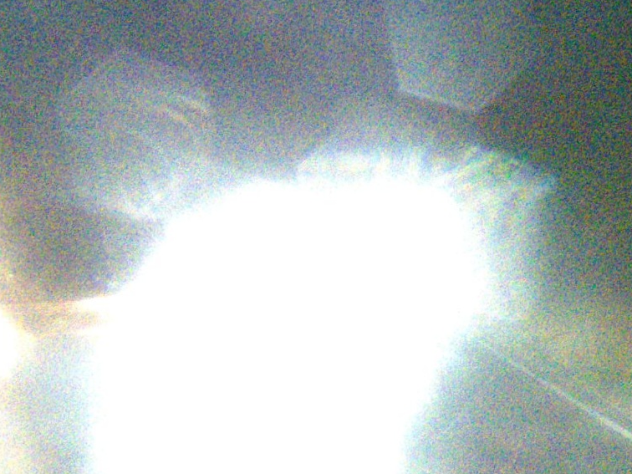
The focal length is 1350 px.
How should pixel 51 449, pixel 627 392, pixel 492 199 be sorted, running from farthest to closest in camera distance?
pixel 492 199 > pixel 627 392 > pixel 51 449

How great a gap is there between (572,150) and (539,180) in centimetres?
1447

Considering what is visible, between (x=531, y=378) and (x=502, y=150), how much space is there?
43.0 m

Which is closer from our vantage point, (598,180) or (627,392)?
(627,392)

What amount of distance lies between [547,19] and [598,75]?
20.6m

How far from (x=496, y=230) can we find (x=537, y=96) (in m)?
16.3

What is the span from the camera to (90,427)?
14.2m

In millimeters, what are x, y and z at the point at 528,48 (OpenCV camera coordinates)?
(10422, -8859, 65771)

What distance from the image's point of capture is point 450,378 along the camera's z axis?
70.8ft

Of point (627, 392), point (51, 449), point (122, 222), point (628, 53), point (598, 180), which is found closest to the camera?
point (51, 449)

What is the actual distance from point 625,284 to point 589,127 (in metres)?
8.27

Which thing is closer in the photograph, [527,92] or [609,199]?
[609,199]

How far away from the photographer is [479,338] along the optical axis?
115 feet

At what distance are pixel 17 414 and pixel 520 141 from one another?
50477mm

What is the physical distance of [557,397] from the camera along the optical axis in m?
18.1

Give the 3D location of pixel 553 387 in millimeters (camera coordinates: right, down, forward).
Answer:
(3575, 2159, 20080)

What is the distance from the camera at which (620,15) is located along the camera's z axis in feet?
147

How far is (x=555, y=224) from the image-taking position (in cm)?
5487

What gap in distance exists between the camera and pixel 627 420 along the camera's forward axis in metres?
15.1

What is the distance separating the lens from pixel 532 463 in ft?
38.3

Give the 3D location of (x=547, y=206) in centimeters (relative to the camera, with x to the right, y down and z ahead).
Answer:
(953, -118, 5490)

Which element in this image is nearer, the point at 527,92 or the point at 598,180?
the point at 598,180

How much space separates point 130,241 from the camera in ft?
207
